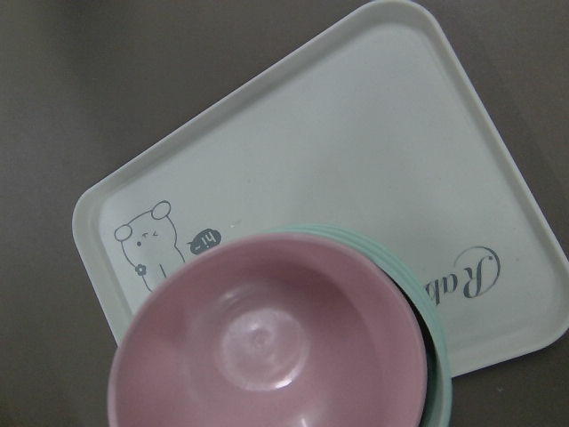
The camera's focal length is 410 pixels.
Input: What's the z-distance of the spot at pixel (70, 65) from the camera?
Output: 34.0 cm
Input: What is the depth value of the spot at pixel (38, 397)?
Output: 37.5 cm
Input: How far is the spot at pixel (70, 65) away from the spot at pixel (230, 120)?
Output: 15.7 cm
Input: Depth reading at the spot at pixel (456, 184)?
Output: 24.4 cm
